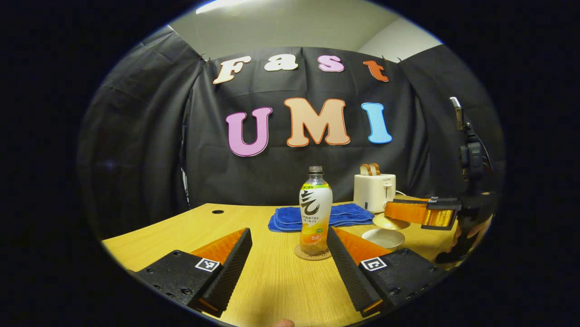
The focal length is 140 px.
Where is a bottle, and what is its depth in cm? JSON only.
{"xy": [315, 198], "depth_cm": 22.3}
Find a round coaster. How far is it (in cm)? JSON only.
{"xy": [315, 258], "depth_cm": 21.1}
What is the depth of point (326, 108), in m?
0.70
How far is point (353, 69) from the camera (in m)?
0.76
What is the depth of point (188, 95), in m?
0.62
